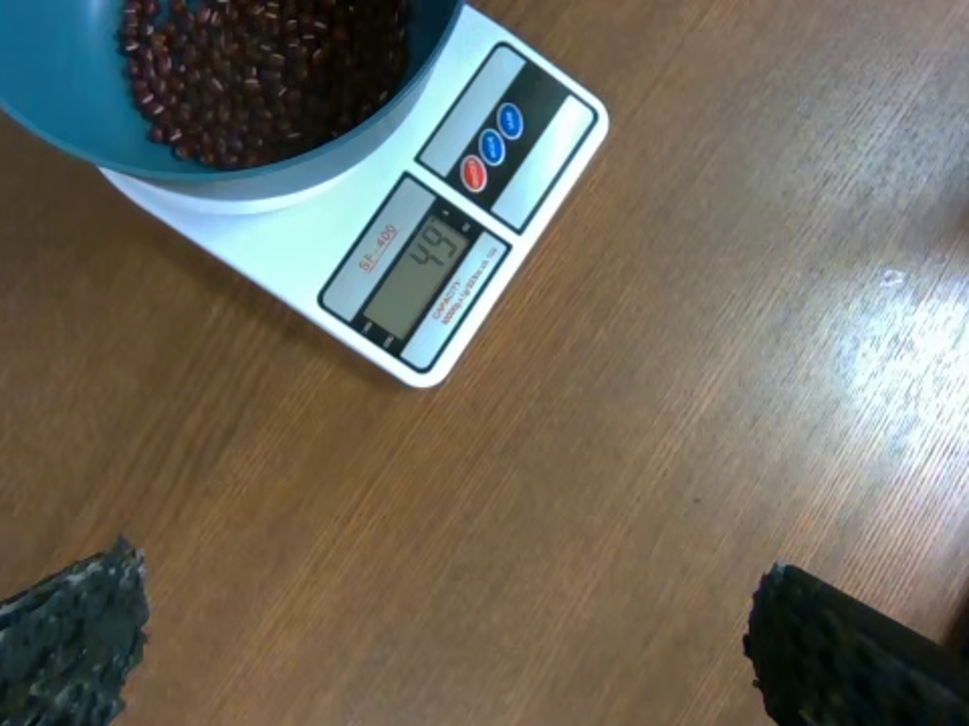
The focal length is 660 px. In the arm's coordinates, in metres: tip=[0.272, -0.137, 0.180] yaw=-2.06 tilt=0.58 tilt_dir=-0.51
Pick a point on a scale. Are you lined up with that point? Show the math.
Scale: at (418, 271)
Where the gripper would land: (449, 497)
Offset right in the image: about -0.015 m
Offset up in the image: about 0.095 m
Image right, in the arm's axes = (cos(yaw), sin(yaw)) = (cos(-2.06), sin(-2.06)) = (-0.470, -0.883)
Image up, in the arm's axes = (-sin(yaw), cos(yaw)) = (0.883, -0.470)
Move = offset right * image right + offset up * image up = -0.015 * (-0.470, -0.883) + 0.095 * (0.883, -0.470) = (0.091, -0.031) m
New position = tip + move = (0.272, -0.137) + (0.091, -0.031) = (0.363, -0.168) m
Length of the move = sqrt(0.091^2 + (-0.031)^2) = 0.096 m
Lined up (within 0.02 m)? 0.096 >= 0.02, so no
